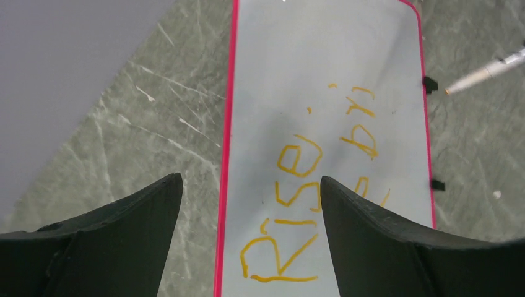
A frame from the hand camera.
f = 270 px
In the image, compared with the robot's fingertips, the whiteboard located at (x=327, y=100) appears higher.
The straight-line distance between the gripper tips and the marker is 8.0 in.
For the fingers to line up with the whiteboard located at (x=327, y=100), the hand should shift 3.1 in right.
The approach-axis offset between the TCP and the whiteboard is 6.1 in.
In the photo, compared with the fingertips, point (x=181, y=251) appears lower.
